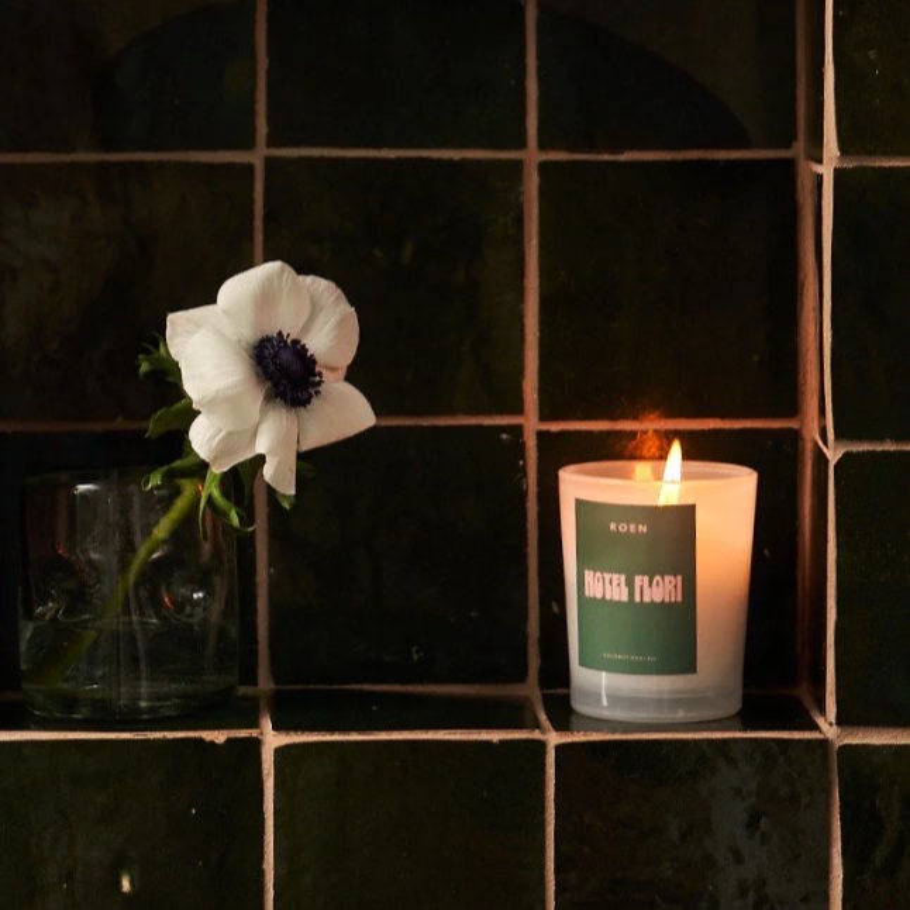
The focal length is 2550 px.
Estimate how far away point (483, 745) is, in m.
0.948
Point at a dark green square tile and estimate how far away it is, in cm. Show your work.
Location: (741, 723)
Opposite edges: (547, 717), (809, 717)
Size in the image = 809 - 547 = 262 px
True size ≈ 10.0 cm
Distance = focal length · true size / size in the image = 2550 · 10.0 / 262 = 97.3 cm
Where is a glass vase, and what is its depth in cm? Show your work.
Location: (124, 597)
Opposite edges: (96, 474), (150, 716)
Size in the image = √((150 - 96)² + (716 - 474)²) = 248 px
True size ≈ 9.5 cm
Distance = focal length · true size / size in the image = 2550 · 9.5 / 248 = 97.7 cm
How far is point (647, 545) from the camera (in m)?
0.958
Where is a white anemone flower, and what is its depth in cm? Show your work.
Location: (268, 369)
Opposite edges: (268, 482), (271, 262)
Size in the image = √((271 - 268)² + (482 - 262)²) = 220 px
True size ≈ 8.0 cm
Distance = focal length · true size / size in the image = 2550 · 8.0 / 220 = 92.7 cm
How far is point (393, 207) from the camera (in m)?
1.016
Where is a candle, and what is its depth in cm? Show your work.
Location: (658, 588)
Opposite edges: (655, 720), (675, 444)
Size in the image = √((675 - 655)² + (720 - 444)²) = 277 px
True size ≈ 10.4 cm
Distance = focal length · true size / size in the image = 2550 · 10.4 / 277 = 95.7 cm
